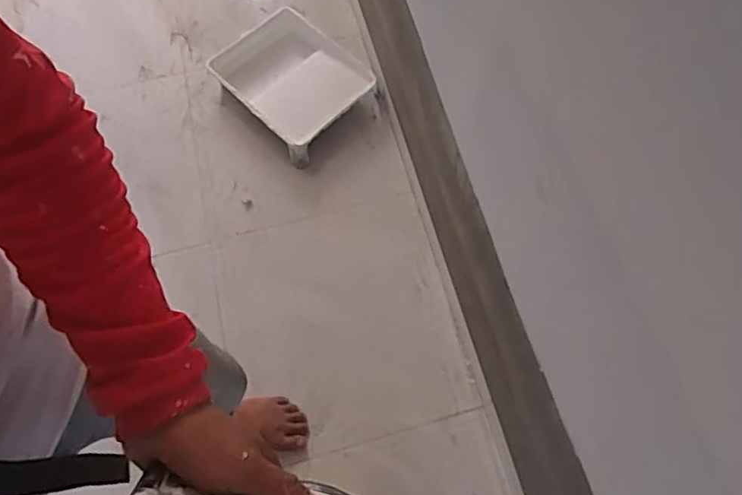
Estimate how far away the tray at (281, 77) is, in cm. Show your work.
Edges: (208, 60), (309, 161)
Real size ≈ 35.8 cm
Apparent size = √((309 − 208)² + (161 − 60)²) = 143 px
Focal length ≈ 580 px
Distance from the camera = focal length × real size / apparent size = 580 × 35.8 / 143 = 145.2 cm
